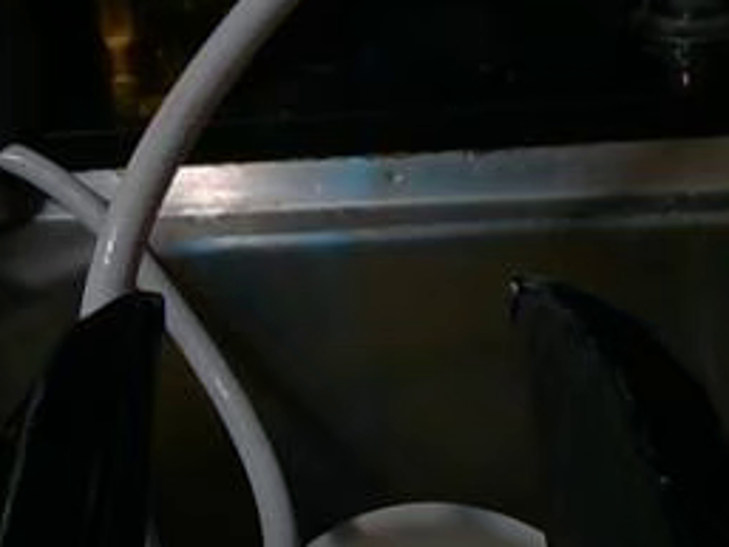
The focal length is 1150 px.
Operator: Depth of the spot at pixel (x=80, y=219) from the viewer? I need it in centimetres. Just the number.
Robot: 39.3
